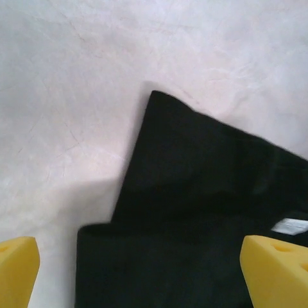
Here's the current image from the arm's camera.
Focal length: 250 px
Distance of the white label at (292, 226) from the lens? Approximately 20.6 centimetres.
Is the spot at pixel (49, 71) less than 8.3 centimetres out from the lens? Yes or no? No.
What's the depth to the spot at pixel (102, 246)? Approximately 15.4 centimetres.
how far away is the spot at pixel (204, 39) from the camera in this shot Approximately 22.2 centimetres.
